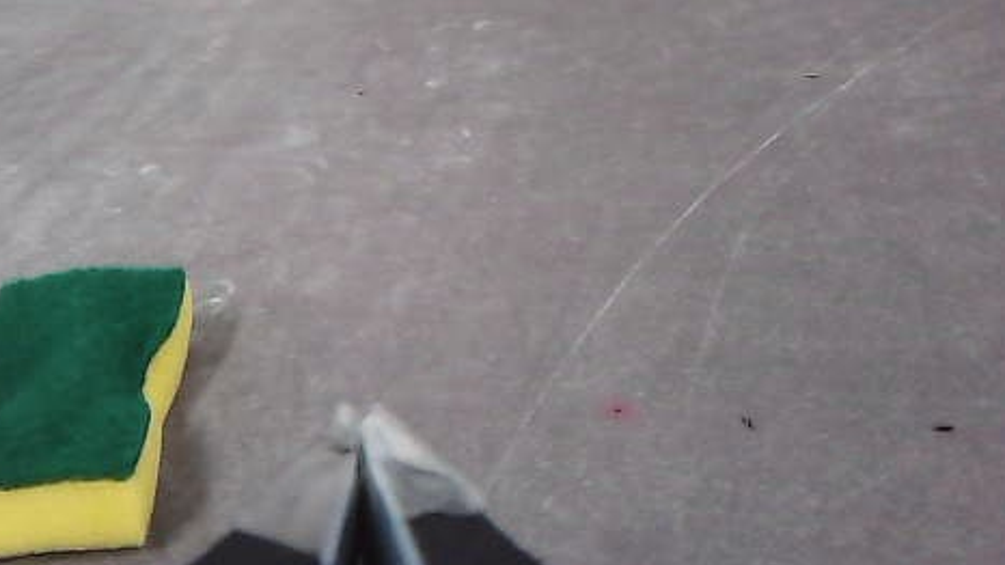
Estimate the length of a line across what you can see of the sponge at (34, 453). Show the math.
Actual size ≈ 9.8 cm
Edges: (12, 555), (75, 271)
Size in pixels = √((75 - 12)² + (555 - 271)²) = 291 px
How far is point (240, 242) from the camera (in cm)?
41.4
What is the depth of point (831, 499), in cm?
26.6
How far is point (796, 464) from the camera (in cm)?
27.7
